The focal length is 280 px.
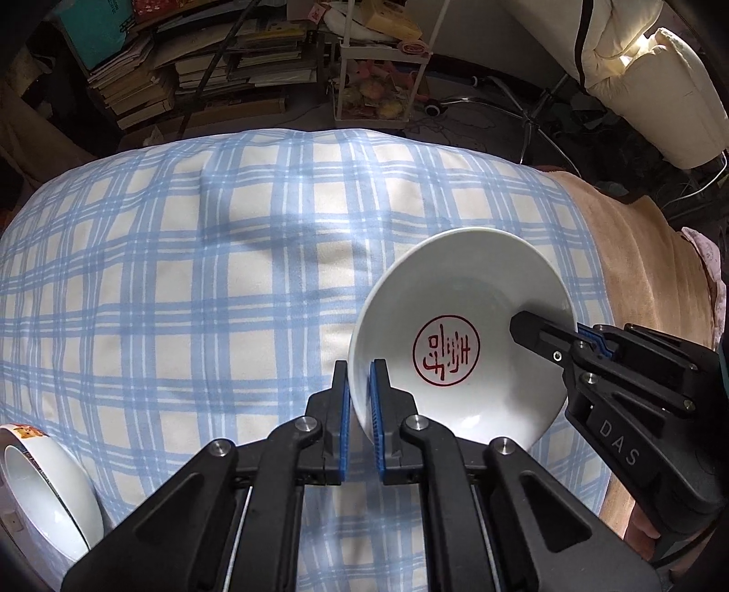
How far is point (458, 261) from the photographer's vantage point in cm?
13.1

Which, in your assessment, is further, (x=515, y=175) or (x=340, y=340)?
(x=515, y=175)

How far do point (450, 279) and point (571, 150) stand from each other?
1.226m

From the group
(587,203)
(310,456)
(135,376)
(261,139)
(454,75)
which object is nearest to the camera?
(310,456)

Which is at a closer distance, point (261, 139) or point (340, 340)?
point (340, 340)

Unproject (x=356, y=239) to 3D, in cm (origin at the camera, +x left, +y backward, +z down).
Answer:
(0.3, -17.6, -3.6)

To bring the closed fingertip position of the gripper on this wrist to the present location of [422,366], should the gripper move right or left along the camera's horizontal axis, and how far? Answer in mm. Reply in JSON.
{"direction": "right", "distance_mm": 34}

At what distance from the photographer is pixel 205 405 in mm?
145

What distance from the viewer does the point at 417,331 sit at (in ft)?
0.483

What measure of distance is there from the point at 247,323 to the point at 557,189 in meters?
0.313

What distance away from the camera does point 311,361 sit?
15.6cm

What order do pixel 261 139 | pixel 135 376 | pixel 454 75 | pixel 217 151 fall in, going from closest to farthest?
pixel 135 376, pixel 217 151, pixel 261 139, pixel 454 75

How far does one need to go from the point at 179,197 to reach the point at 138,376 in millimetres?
130

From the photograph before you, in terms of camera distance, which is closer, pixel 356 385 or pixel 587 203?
pixel 356 385

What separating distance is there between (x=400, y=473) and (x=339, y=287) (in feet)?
0.393

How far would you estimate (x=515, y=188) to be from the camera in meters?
0.212

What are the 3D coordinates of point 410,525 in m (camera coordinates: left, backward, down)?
(-0.034, -0.142, 0.156)

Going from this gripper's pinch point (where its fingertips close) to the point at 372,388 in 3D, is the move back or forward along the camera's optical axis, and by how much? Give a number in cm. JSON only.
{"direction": "back", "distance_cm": 3.0}

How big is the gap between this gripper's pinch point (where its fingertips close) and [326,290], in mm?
57

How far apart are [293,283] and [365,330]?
73 millimetres

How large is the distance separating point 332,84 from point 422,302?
2.673 ft

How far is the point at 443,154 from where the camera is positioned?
0.216 meters

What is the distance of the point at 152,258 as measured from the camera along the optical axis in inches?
6.14

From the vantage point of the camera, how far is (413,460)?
0.065 m

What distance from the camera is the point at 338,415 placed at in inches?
3.25

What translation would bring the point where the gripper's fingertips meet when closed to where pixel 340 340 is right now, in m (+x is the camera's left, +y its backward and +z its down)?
(0.011, -0.030, -0.009)

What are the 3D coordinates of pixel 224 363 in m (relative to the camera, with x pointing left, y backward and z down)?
(0.082, -0.152, 0.040)
